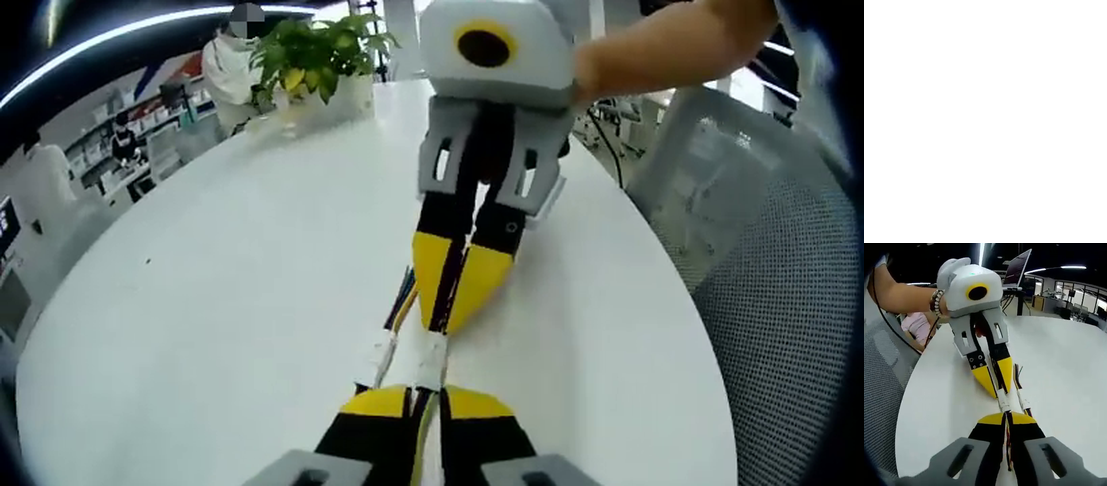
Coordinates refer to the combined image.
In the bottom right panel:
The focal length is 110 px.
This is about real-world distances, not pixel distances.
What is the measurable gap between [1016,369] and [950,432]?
0.517 ft

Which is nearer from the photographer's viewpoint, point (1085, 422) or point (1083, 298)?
point (1085, 422)

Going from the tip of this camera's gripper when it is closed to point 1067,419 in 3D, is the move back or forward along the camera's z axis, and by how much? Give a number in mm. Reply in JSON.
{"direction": "back", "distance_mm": 18}

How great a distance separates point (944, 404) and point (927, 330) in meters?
0.965

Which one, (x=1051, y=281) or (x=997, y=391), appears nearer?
(x=997, y=391)

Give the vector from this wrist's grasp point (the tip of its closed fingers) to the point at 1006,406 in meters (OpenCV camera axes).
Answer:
(-0.007, -0.003, 0.007)

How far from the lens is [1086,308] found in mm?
2415

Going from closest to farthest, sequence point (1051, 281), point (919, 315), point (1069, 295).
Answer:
point (919, 315), point (1069, 295), point (1051, 281)

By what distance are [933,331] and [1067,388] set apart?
1053 millimetres

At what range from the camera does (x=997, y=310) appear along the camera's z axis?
0.494 ft

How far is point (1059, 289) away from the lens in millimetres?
3501

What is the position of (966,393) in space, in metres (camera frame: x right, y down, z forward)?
(-0.031, 0.045, 0.167)

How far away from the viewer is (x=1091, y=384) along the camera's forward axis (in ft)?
0.451

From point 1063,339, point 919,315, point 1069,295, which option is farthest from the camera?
point 1069,295

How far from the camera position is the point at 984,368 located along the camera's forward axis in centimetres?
14.2

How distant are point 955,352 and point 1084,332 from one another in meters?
0.616

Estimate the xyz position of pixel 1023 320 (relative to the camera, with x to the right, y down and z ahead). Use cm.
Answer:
(17.2, -21.3, 45.4)

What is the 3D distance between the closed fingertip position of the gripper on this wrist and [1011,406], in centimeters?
1.8

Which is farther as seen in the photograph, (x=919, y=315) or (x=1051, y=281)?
(x=1051, y=281)

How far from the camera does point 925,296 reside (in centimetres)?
17.5

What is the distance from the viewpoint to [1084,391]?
13.2 cm

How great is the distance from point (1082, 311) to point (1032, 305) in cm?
227.0

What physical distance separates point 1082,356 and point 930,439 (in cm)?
39.3

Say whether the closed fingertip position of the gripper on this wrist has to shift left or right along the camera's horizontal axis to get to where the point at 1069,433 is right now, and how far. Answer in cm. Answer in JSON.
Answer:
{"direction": "right", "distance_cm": 7.4}

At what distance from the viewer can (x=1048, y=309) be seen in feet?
11.362

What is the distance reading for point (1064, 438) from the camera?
0.279 ft

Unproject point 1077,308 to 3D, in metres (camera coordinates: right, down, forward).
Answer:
(3.683, -2.451, 2.763)
